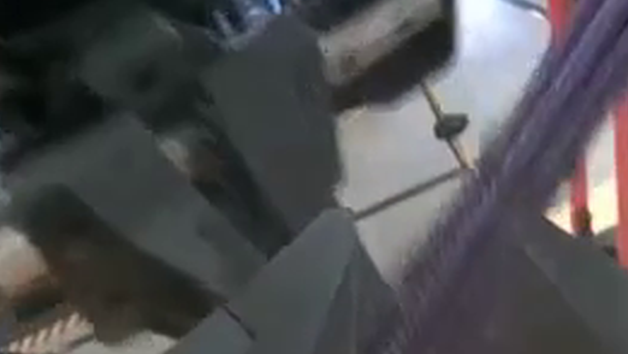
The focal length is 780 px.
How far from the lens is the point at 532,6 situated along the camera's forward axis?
4.019m

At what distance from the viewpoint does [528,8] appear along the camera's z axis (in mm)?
4019

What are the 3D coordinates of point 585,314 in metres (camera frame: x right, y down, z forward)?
(0.026, 0.013, 0.075)

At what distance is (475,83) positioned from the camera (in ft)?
11.399

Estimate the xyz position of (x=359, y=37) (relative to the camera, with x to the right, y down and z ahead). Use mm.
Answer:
(13, -38, 209)

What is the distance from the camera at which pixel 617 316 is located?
7.3 cm

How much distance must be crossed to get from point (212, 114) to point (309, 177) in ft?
0.082

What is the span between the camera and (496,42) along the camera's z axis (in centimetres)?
378.4

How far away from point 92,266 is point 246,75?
52 mm

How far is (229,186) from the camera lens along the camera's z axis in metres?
0.175

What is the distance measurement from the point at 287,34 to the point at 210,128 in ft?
0.095

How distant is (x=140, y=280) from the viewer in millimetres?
163

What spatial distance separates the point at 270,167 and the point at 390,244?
252.2 centimetres

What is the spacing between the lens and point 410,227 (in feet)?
8.881

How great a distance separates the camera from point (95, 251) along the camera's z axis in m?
0.163

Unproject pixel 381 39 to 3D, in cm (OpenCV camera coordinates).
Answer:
(1.9, -3.8, 21.3)

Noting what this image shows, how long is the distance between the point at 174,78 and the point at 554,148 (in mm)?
99
